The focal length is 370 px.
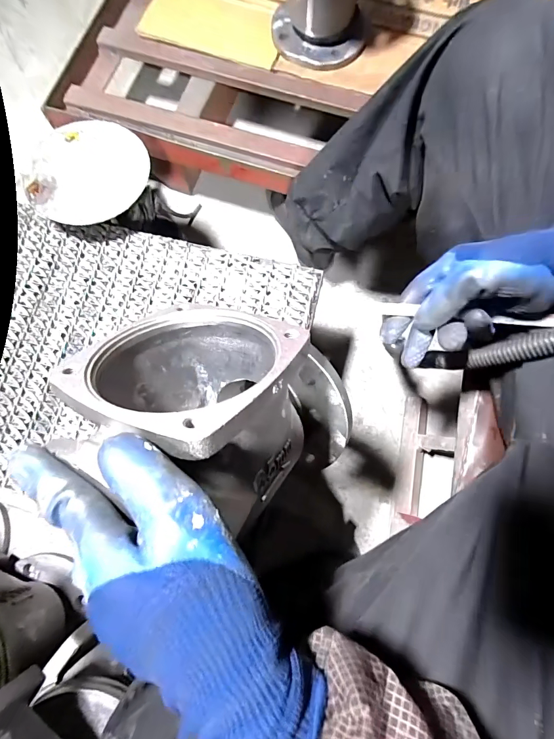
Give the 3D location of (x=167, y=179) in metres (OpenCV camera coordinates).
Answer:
(-0.228, -0.394, 0.763)

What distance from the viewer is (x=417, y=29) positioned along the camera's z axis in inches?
28.56

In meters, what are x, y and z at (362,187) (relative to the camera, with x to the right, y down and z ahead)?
(0.104, -0.224, 0.452)

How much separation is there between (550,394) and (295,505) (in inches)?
16.49

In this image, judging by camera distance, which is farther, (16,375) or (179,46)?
(179,46)

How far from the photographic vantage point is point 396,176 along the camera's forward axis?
1.292 feet

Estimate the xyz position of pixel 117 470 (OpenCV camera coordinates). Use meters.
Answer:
(-0.080, 0.050, 0.184)

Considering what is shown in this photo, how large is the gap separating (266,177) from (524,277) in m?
0.488

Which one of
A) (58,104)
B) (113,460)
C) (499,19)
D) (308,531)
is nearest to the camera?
(113,460)

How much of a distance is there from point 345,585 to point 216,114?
0.895m

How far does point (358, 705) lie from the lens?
14.5cm

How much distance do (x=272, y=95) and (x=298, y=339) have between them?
0.665 m

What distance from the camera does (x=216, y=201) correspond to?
0.775m

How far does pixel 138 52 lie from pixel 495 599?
39.10 inches

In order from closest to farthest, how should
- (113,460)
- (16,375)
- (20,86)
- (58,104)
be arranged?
(113,460) → (16,375) → (58,104) → (20,86)

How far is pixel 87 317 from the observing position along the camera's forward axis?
0.498 metres

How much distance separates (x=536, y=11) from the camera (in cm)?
29.3

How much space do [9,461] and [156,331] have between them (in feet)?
0.968

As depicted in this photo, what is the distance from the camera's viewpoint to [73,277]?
1.680 feet

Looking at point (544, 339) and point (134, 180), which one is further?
point (134, 180)

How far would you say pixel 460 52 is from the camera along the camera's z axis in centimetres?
31.9

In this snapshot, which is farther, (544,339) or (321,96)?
(321,96)

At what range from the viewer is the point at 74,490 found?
191 millimetres
